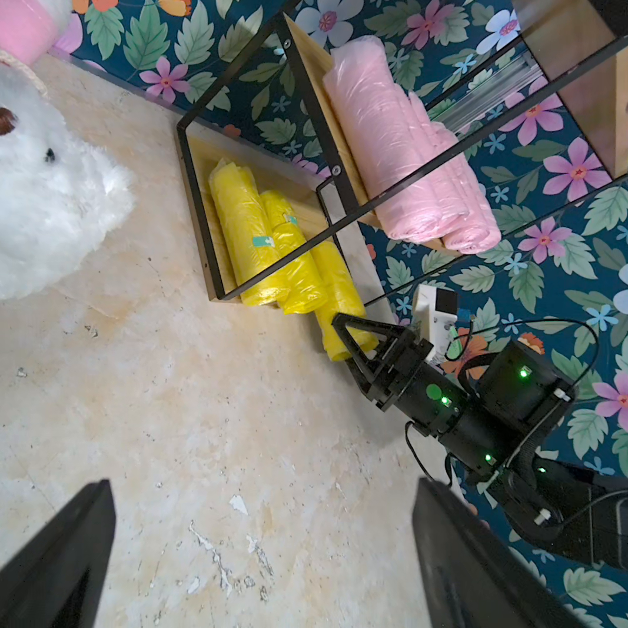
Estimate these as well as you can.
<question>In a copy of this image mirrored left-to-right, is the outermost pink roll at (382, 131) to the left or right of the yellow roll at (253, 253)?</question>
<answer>Left</answer>
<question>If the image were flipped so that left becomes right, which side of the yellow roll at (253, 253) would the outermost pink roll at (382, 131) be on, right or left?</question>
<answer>Left</answer>
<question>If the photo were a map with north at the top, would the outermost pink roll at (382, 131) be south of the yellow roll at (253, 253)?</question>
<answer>No</answer>
